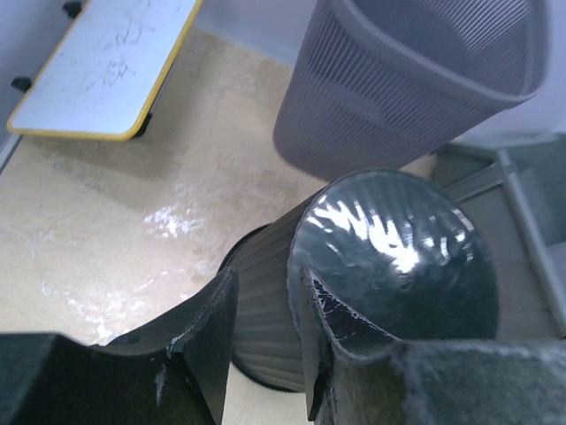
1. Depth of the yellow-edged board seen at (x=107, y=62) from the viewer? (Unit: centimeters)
Looks like 42.7 cm.
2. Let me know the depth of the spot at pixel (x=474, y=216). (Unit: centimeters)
It's about 54.9 cm away.
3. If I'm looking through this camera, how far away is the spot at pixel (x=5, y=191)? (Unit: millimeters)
Roughly 436 mm from the viewpoint.
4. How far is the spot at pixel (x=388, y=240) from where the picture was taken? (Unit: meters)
0.258 m.
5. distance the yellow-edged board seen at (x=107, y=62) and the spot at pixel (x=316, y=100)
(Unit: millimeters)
roughly 267 mm
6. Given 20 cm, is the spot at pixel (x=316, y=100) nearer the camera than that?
no
